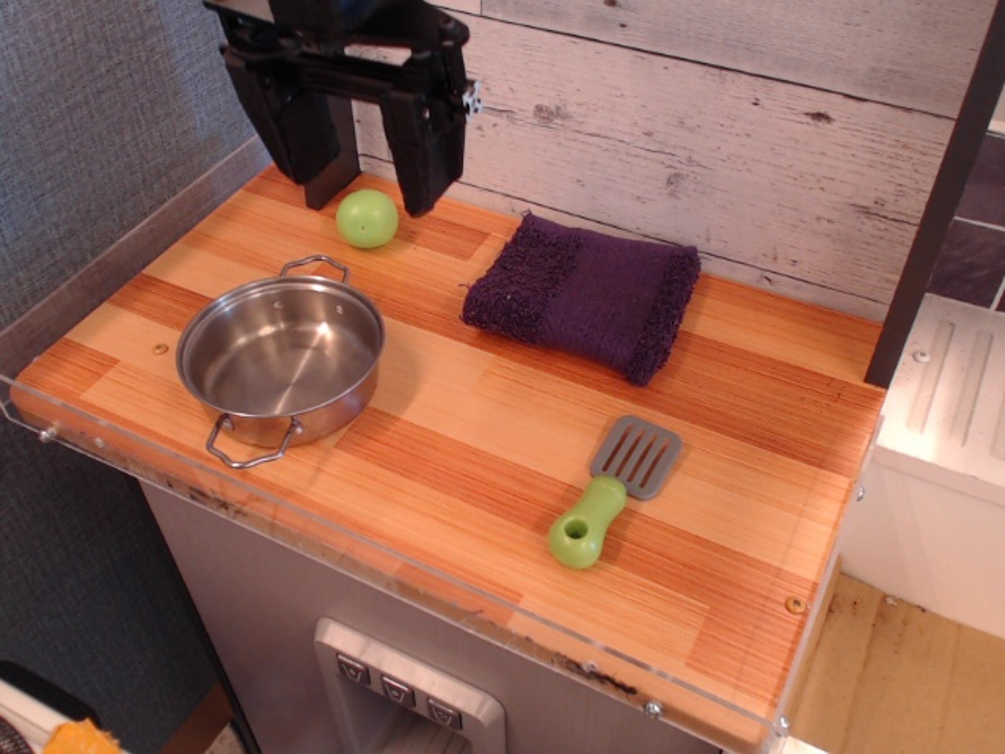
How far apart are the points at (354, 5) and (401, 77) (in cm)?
2.5
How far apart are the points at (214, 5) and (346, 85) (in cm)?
5.1
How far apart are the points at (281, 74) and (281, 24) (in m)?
0.029
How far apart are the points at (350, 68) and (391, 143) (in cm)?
2.9
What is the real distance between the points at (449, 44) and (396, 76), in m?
0.032
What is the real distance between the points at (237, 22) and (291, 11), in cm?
4.4
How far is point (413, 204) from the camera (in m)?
0.326
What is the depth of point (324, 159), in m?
0.361
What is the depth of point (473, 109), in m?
0.299
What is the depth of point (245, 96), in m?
0.328
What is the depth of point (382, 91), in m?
0.306
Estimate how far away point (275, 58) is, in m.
0.322
